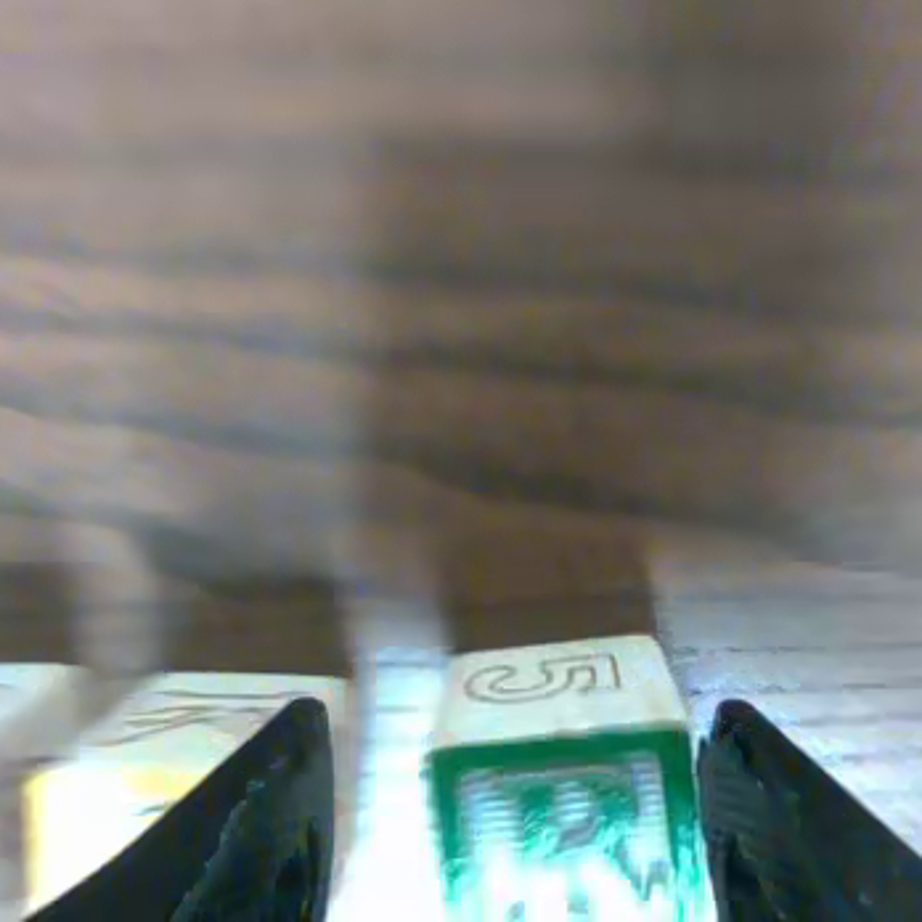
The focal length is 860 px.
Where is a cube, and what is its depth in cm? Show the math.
Location: (560, 761)
Edge pixels: (433, 803), (691, 774)
Size in pixels = √((691 − 433)² + (803 − 774)²) = 260 px
Actual size ≈ 2.6 cm
Depth = focal length × actual size / size in pixels = 860 × 2.6 / 260 = 8.6 cm
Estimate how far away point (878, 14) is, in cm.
10.6
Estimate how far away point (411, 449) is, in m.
0.115
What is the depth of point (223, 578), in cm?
11.8
